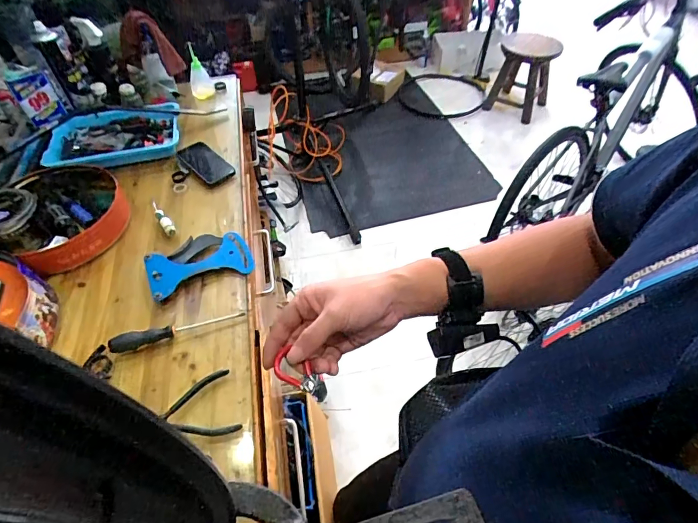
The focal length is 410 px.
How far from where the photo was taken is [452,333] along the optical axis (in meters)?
0.43

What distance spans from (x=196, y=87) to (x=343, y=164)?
1.36 meters

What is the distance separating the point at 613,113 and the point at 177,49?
1.66m

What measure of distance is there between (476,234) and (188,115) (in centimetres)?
172.4

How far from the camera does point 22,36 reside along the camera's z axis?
1.10 meters

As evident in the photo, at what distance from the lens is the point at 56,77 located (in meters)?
1.02

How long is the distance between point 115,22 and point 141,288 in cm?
71.0

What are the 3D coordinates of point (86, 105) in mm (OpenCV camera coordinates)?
(-653, -387, 1027)

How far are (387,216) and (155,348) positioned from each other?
164.7cm

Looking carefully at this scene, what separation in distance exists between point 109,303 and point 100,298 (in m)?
0.02

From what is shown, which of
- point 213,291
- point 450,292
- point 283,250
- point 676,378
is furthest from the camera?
point 283,250

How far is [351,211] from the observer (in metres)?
2.19

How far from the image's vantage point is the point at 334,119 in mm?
2581

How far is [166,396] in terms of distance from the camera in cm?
65.4

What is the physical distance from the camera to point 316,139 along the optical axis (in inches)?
94.70

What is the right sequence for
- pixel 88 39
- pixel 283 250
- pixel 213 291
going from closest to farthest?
1. pixel 213 291
2. pixel 88 39
3. pixel 283 250

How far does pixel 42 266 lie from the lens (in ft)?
2.57

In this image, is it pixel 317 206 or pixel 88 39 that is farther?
pixel 317 206

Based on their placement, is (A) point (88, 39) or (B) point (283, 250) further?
(B) point (283, 250)

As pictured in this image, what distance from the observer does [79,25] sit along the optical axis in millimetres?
1043

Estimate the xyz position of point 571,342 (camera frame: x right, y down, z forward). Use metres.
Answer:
(0.122, 0.044, 0.225)

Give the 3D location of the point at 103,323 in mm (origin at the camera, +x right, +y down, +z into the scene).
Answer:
(-454, 115, 764)
